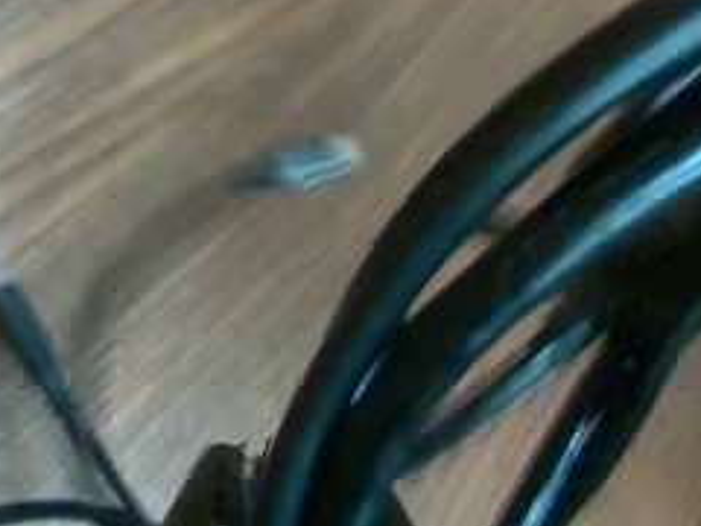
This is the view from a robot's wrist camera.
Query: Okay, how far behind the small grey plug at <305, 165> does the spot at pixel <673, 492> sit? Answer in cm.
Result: 12
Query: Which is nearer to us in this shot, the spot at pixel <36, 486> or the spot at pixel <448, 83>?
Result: spot at pixel <36, 486>
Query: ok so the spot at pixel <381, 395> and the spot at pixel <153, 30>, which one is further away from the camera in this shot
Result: spot at pixel <153, 30>
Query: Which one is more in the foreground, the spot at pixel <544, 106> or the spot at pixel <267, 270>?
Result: spot at pixel <544, 106>
